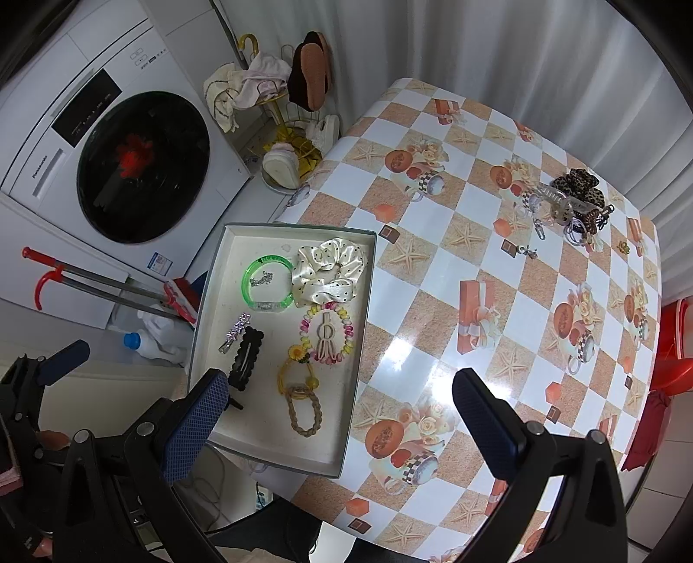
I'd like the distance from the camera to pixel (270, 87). 594 mm
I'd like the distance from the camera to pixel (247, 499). 737 mm
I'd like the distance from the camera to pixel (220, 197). 961 mm
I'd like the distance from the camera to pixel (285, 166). 854 mm
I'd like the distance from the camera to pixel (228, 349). 325 mm
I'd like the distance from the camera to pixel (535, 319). 291 mm
